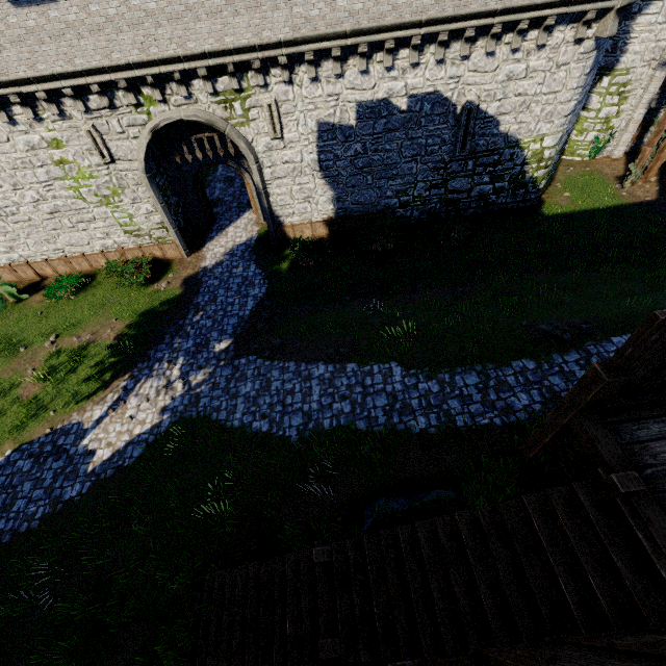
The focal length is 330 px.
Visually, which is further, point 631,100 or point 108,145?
point 631,100

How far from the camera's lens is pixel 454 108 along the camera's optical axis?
14453 mm

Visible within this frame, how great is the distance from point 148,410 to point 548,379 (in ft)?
43.9

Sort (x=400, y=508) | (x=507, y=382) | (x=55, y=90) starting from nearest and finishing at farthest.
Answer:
(x=400, y=508) → (x=507, y=382) → (x=55, y=90)

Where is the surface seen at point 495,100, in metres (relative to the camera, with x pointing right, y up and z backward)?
(7.03, 10.05, -14.38)

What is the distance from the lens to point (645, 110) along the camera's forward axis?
18672mm

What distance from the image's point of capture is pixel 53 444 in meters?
11.8

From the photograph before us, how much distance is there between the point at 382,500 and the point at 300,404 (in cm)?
421

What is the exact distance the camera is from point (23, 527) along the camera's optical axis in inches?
399

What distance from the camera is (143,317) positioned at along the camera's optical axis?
15609 millimetres

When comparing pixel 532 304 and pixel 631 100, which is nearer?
pixel 532 304

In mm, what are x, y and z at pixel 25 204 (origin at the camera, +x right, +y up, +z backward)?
(-14349, 5997, -15539)

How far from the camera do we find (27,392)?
13.4 metres

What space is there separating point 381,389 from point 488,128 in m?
13.2

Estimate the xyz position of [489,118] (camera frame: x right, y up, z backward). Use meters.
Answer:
(7.00, 9.61, -14.89)

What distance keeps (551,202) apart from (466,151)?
657 centimetres

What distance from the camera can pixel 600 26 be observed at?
1275 centimetres

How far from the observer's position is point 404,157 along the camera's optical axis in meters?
15.8

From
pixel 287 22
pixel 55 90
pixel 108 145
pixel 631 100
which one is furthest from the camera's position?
pixel 631 100

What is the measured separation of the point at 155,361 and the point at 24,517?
20.1 ft

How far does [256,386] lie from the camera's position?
40.1 ft

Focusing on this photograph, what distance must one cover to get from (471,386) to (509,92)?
13.1m

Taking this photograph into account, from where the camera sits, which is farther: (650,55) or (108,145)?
(650,55)
